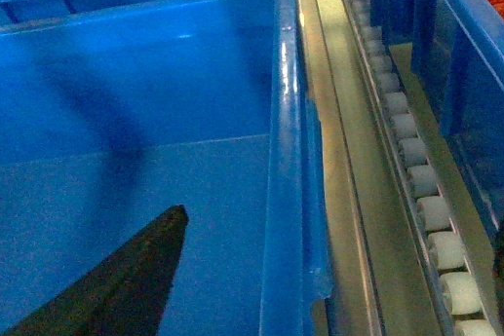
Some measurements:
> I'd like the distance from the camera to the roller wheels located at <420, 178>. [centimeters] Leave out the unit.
36.9
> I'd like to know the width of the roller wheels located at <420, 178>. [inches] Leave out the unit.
1.0
